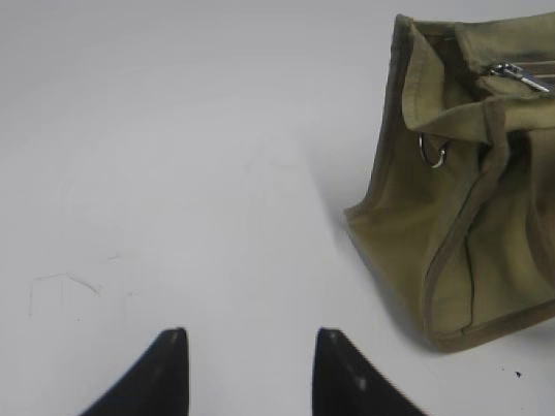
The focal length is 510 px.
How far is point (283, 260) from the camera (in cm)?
47.0
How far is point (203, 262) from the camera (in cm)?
47.1
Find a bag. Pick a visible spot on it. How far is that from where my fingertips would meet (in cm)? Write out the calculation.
Where the fingertips would meet: pixel (251, 380), depth: about 12.0 cm
Bag: pixel (461, 221), depth: about 31.4 cm
Ahead = object depth - fingertip depth = 31.4 - 12.0 = 19.4 cm
Right of the fingertips: about 13.4 cm
Down from the fingertips: about -4.1 cm
Distance = sqrt(ahead^2 + right^2 + down^2) = sqrt(19.4^2 + 13.4^2 + (-4.1)^2) = 23.9 cm
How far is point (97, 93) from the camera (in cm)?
66.2
